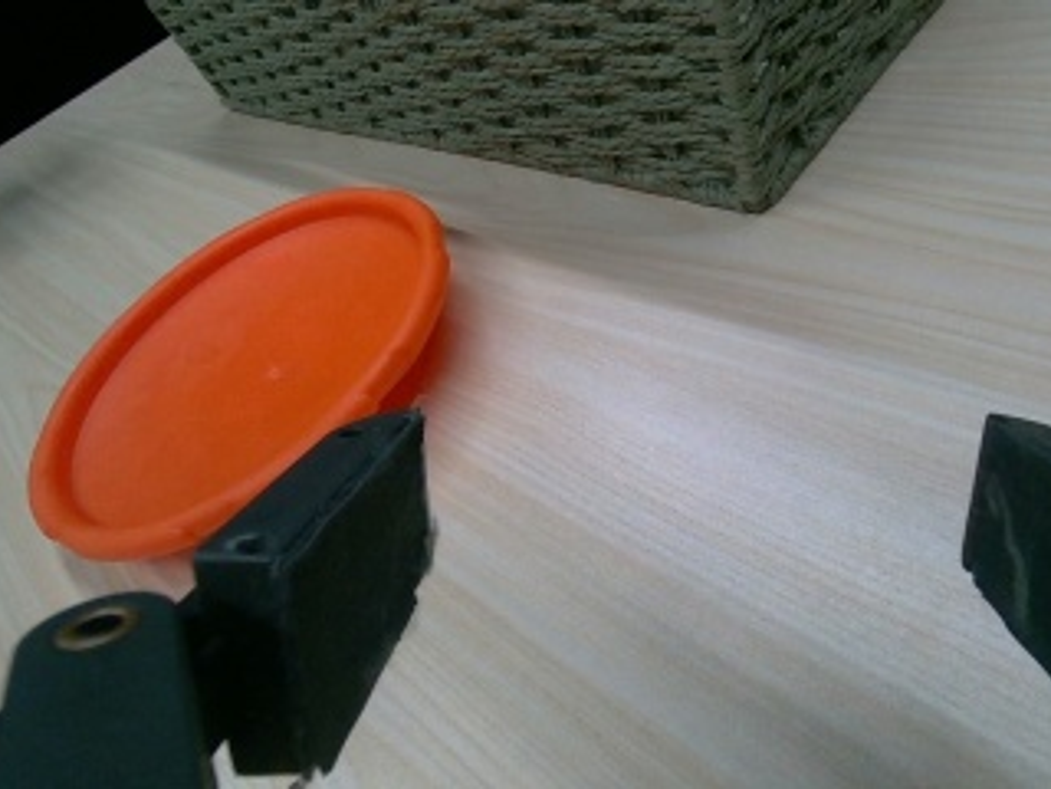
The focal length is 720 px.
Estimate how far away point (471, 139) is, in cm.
29.4
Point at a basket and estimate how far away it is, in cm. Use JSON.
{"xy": [681, 100], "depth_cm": 20.9}
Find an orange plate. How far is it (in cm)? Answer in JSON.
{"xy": [261, 350], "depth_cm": 25.1}
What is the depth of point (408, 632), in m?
0.17
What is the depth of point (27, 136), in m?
0.54
